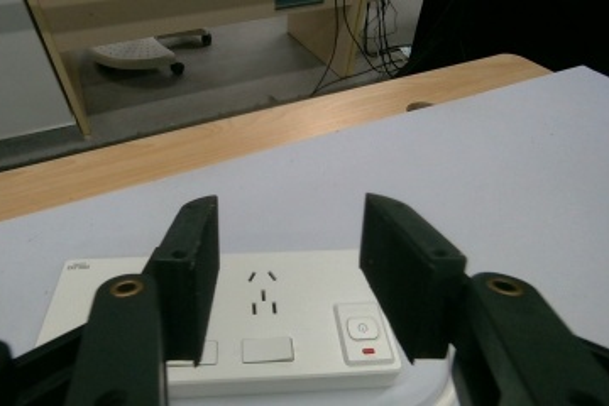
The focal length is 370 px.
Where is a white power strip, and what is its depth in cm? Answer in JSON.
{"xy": [300, 337], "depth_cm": 21.8}
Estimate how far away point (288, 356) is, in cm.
21.0
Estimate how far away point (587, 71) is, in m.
0.488
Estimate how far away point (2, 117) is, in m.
1.235
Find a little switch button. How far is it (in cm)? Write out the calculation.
Location: (263, 351)
Opposite edges: (242, 351), (291, 348)
Size in pixels = sqrt((291 - 242)^2 + (351 - 348)^2) = 49 px
Physical size ≈ 2.8 cm
Distance = focal length * physical size / size in pixels = 370 * 2.8 / 49 = 21.1 cm
